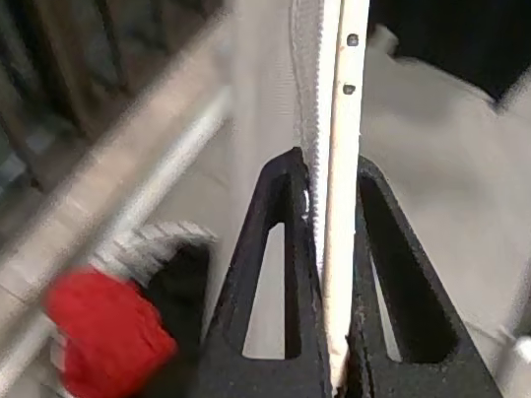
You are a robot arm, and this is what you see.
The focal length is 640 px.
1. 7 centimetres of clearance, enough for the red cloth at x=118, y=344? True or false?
false
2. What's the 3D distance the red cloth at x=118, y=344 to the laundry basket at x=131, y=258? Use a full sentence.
The segment joining the red cloth at x=118, y=344 and the laundry basket at x=131, y=258 has a length of 16.5 centimetres.
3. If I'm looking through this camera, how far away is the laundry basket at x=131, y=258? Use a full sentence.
The laundry basket at x=131, y=258 appears at a camera distance of 110.7 centimetres.
